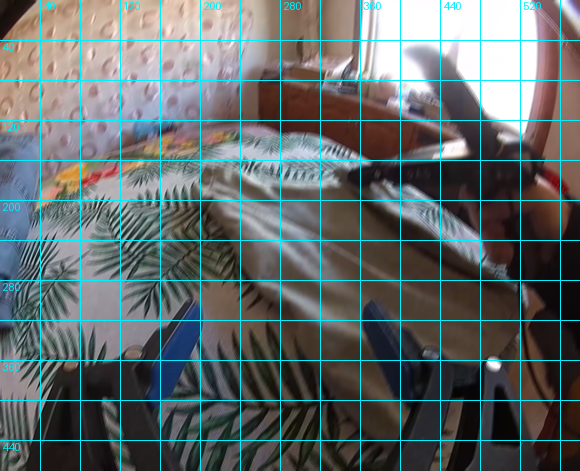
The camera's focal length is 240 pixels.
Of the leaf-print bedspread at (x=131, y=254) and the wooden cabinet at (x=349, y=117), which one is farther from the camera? wooden cabinet
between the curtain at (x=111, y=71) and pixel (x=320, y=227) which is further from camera curtain at (x=111, y=71)
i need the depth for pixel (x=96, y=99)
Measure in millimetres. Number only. 1134
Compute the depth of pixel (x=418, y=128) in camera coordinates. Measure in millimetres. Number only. 1046
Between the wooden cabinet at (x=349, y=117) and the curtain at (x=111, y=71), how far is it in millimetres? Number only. 1746
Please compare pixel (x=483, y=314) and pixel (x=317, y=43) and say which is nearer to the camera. pixel (x=483, y=314)
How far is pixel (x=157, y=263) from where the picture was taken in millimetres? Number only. 173
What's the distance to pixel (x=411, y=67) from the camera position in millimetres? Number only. 1301
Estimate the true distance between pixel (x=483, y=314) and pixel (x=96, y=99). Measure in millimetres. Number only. 2144
